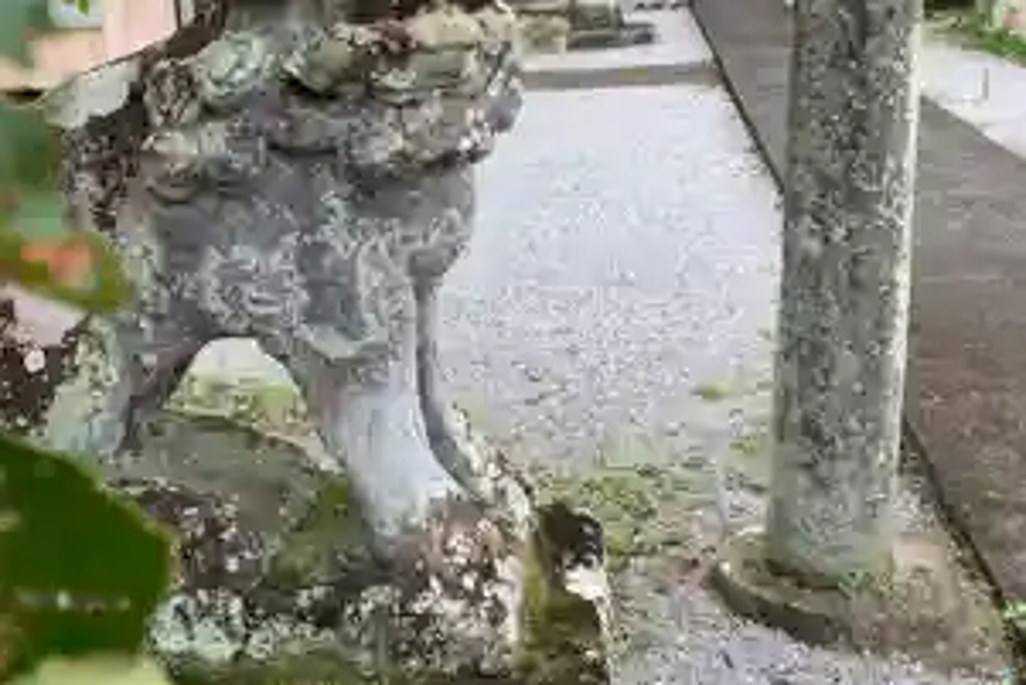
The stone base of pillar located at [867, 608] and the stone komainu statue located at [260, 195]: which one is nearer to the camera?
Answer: The stone komainu statue
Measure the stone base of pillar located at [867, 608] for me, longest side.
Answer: 0.52 meters
